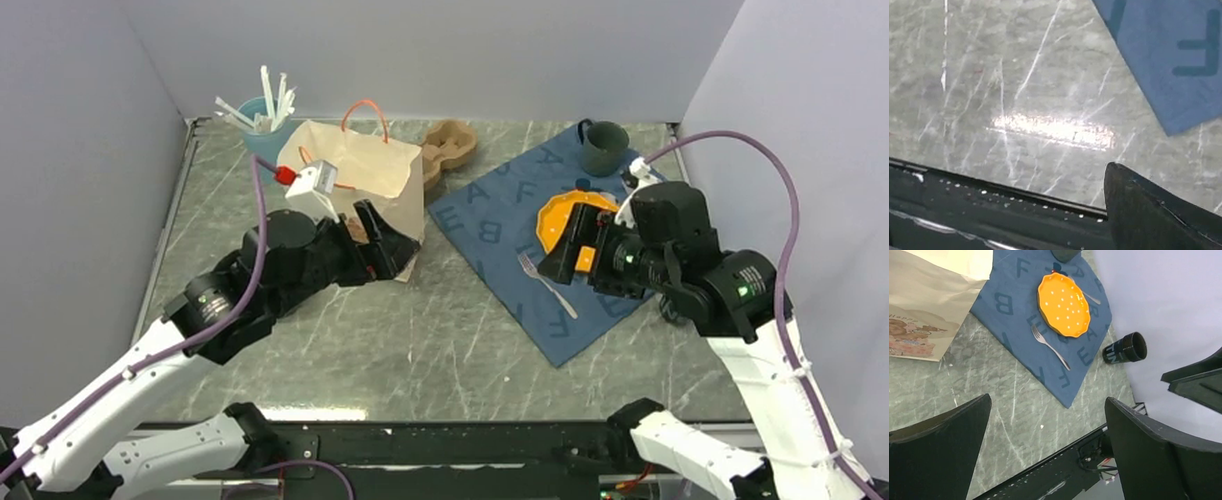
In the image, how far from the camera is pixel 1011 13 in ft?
1.449

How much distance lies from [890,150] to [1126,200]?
0.478m

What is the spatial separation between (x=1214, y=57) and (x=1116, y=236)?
27.9cm

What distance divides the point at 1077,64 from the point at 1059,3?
0.064 meters

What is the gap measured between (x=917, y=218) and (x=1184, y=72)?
37.8 centimetres

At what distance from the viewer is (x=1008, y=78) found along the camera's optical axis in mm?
457

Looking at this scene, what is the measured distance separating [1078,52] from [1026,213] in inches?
7.56

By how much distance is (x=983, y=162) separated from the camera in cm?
48.8

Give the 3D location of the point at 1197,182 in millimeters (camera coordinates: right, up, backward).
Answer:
(132, -54, -407)

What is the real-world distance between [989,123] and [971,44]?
0.309 ft

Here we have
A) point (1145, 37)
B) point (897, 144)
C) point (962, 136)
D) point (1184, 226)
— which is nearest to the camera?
point (1184, 226)

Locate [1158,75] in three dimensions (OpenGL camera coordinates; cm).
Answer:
(9.3, 4.5, -39.2)

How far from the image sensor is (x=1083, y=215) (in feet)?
1.486

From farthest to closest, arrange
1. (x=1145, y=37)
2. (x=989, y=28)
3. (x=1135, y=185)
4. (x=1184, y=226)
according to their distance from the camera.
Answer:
1. (x=989, y=28)
2. (x=1145, y=37)
3. (x=1135, y=185)
4. (x=1184, y=226)

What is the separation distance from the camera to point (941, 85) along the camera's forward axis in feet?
1.609

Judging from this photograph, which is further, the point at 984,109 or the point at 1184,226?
the point at 984,109

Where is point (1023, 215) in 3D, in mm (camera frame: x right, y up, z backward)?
(-39, -106, -478)

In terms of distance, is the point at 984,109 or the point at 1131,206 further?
the point at 984,109

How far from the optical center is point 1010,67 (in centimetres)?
45.3

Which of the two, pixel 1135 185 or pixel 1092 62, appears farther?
pixel 1092 62

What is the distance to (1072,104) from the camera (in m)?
0.436

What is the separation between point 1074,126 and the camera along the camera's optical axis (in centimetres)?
44.0

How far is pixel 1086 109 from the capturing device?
0.432 metres
